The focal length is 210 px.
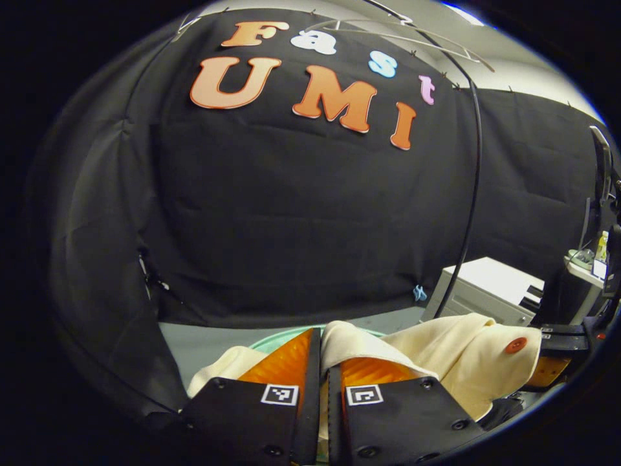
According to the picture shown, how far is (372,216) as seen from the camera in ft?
2.875

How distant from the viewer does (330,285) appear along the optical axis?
3.007ft

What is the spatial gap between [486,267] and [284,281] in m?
0.835

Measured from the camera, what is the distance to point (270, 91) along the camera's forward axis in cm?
58.8

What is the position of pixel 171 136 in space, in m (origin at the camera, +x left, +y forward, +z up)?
(0.507, 0.540, 0.390)

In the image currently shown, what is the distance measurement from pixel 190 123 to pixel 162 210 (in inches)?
14.52

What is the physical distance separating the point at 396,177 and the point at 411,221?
0.270 meters

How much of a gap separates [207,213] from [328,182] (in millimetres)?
470

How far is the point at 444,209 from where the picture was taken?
3.372 feet

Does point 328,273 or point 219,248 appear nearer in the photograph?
point 219,248

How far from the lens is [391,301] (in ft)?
3.656

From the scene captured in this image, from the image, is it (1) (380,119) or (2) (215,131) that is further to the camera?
(1) (380,119)

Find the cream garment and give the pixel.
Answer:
(461, 355)

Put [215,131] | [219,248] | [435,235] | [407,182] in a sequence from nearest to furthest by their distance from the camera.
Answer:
1. [215,131]
2. [219,248]
3. [407,182]
4. [435,235]

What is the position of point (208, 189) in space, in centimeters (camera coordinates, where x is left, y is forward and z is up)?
(35.9, 65.0, 17.0)

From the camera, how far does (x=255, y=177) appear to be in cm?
68.5

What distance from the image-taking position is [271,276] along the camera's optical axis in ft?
2.674

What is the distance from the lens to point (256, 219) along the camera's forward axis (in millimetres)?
734
